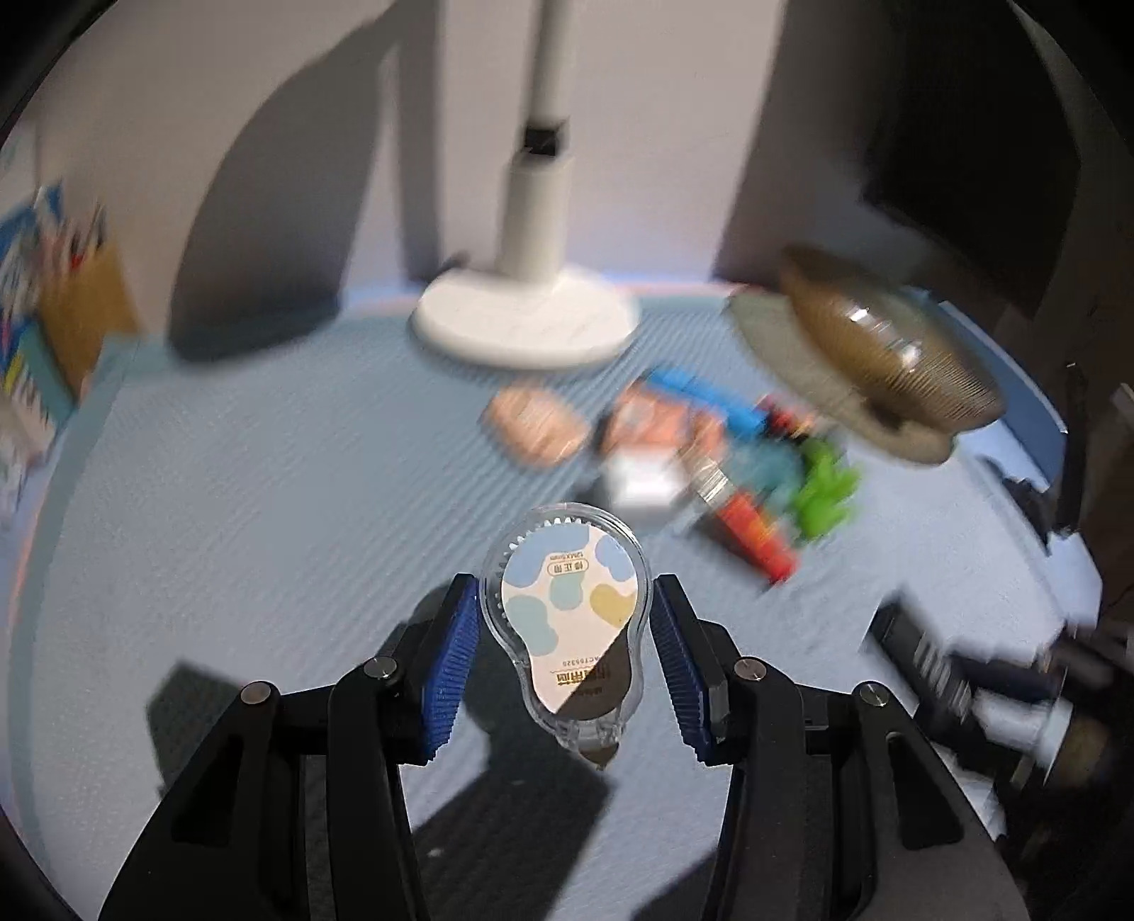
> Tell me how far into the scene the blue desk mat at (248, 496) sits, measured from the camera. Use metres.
Close to 0.169 m.
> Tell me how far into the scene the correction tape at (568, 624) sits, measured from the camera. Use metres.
Close to 0.105 m.
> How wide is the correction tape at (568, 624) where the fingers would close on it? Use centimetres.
Around 4.0 cm, I'd say.
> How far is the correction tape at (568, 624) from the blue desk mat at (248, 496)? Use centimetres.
About 16.7 cm, straight-line.
